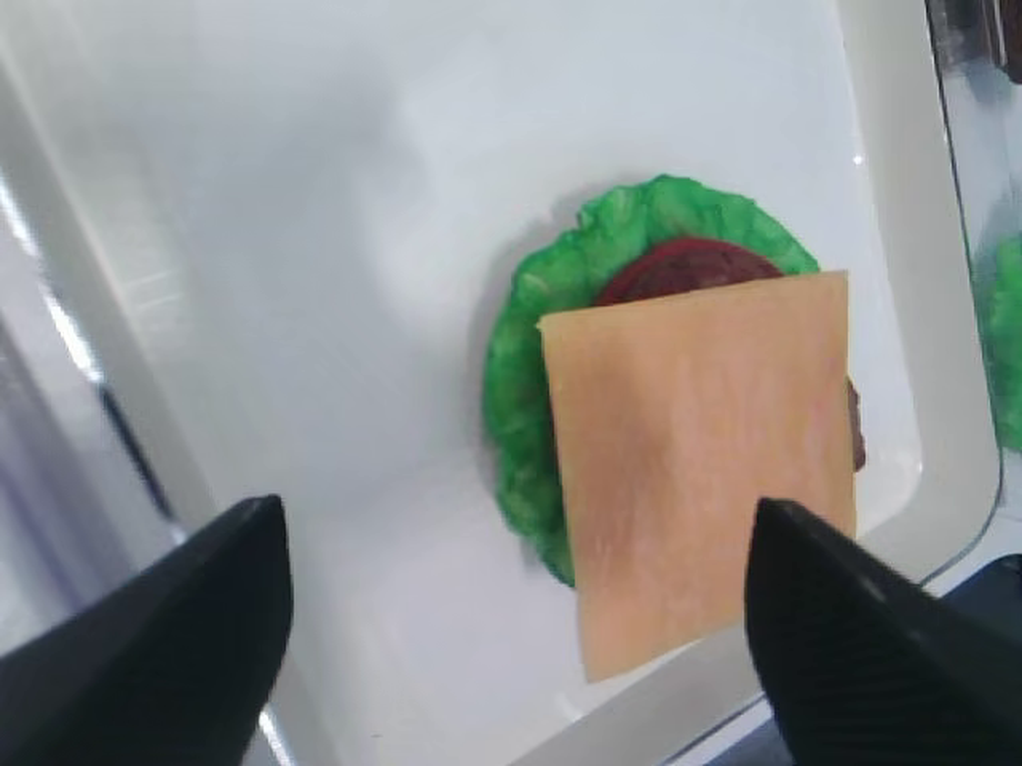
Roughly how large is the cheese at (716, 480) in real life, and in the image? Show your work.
Physical span ≈ 8.4 cm
Opposite edges: (691, 292), (735, 624)
Span in pixels = √((735 − 691)² + (624 − 292)²) = 335 px
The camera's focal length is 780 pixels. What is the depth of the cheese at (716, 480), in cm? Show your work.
Distance = focal length × physical span / span in pixels = 780 × 8.4 / 335 = 19.6 cm
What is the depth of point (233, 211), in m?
0.182
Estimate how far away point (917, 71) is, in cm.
23.7
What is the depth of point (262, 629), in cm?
11.0
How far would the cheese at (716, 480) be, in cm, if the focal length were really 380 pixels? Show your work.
Distance = focal length × physical span / span in pixels = 380 × 8.4 / 335 = 9.5 cm
